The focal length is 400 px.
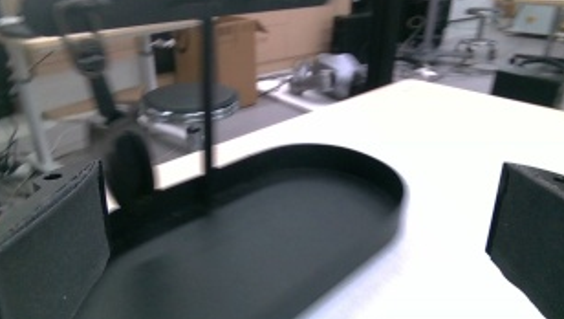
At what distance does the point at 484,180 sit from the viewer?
429 mm

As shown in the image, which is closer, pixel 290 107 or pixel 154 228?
pixel 154 228

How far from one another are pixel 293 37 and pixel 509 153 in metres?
2.991

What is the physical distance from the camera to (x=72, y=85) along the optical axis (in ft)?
5.786

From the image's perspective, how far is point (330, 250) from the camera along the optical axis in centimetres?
31.9

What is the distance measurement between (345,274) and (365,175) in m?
0.145

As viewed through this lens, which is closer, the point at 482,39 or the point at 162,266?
the point at 162,266

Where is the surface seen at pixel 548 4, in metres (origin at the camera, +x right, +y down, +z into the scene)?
(1.128, -0.658, 1.739)

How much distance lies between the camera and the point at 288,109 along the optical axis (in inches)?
101.78

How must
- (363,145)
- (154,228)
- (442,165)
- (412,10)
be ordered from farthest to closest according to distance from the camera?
(412,10) > (363,145) > (442,165) > (154,228)

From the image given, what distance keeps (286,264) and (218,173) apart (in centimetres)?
11.8

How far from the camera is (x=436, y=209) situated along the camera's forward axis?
37.7 cm

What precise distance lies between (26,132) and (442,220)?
94.85 inches

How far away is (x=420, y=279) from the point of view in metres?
0.294

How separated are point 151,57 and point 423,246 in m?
1.863

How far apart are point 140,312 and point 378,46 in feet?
4.557

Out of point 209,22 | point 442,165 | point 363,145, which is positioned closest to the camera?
point 209,22

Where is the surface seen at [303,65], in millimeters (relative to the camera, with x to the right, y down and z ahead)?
(151, -698, 2947)

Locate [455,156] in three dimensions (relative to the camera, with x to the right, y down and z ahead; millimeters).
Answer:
(203, -3, 479)

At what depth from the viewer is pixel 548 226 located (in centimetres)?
8.0

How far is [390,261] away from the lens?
31.1 cm

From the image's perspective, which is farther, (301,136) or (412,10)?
(412,10)

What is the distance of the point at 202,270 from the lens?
29.5cm
